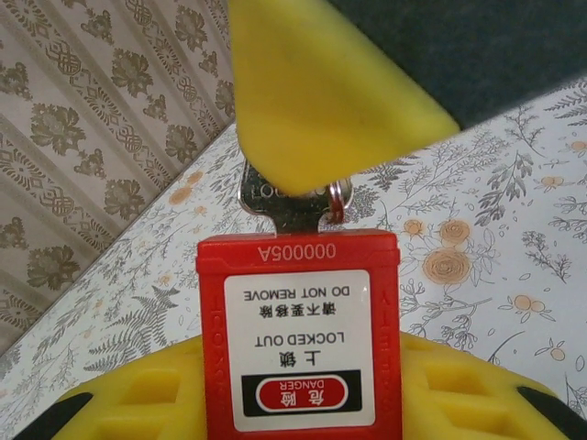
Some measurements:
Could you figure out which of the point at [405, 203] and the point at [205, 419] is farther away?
the point at [405, 203]

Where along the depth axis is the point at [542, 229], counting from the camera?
31.1 centimeters

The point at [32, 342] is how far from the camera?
44.6 centimeters

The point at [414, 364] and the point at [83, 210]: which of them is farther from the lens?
the point at [83, 210]

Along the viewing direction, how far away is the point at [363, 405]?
6.8 centimeters

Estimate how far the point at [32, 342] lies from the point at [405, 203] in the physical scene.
48.8 centimeters

